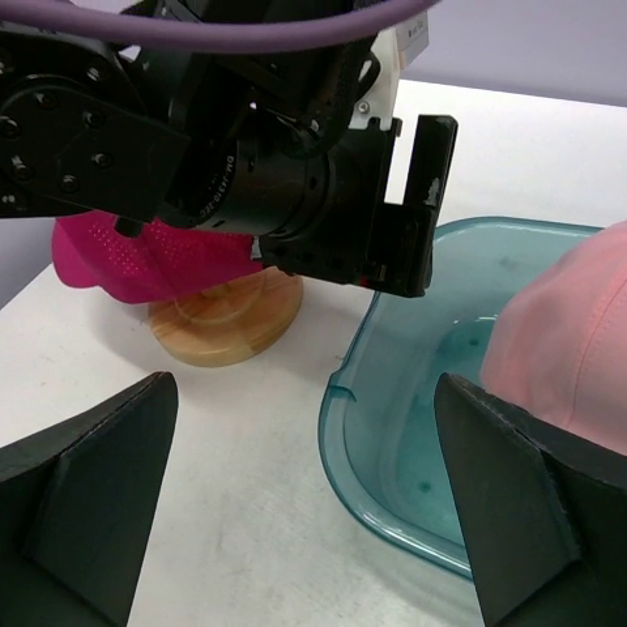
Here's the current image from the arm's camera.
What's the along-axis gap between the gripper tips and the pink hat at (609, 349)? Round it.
approx. 7 centimeters
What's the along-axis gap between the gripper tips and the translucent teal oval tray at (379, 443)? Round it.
approx. 9 centimeters
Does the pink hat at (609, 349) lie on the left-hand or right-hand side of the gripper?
right
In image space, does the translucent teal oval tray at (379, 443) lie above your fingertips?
nope
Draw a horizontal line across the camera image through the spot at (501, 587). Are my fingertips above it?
yep
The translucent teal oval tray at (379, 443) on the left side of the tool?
nope
